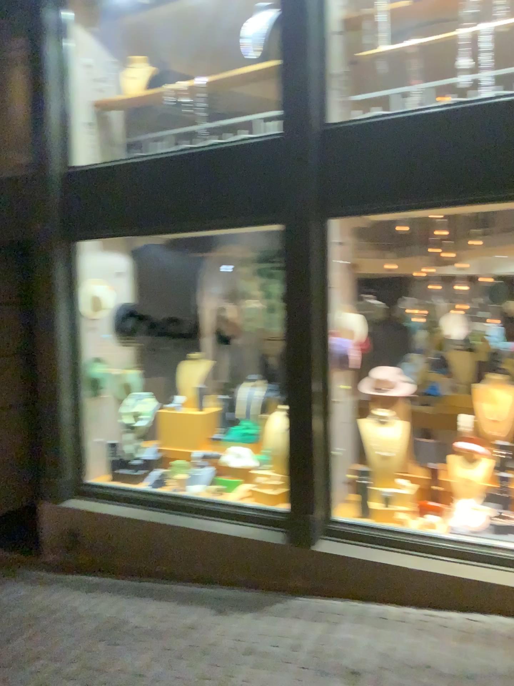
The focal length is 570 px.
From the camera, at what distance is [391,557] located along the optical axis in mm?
3115

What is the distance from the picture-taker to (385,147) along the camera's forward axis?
313cm

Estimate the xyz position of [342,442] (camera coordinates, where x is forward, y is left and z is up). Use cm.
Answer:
(353, -54, -66)

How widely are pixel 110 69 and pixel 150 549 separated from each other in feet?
11.8

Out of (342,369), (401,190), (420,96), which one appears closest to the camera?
(401,190)

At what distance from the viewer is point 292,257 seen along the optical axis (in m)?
3.33

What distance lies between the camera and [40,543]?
4.47 metres

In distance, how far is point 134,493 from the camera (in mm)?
4090

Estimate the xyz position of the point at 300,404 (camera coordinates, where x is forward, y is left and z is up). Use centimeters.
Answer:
(338, -26, -41)

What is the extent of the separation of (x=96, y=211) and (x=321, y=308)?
191 centimetres

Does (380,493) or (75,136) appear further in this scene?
(75,136)

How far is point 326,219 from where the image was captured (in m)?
3.27

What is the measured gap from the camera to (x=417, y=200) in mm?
3088

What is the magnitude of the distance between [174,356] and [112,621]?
2272 mm

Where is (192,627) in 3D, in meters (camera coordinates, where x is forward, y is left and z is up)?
(3.02, 0.33, -1.54)

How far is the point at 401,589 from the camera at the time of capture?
3.07 meters

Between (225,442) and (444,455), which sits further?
(225,442)

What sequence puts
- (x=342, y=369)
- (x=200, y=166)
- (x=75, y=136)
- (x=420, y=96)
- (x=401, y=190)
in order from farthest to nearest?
(x=420, y=96) > (x=75, y=136) > (x=200, y=166) > (x=342, y=369) > (x=401, y=190)

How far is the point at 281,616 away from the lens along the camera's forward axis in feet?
9.96

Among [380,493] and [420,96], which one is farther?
[420,96]

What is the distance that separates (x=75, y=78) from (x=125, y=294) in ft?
5.37

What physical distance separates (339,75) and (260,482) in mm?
2723

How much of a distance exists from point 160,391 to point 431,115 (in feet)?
9.99
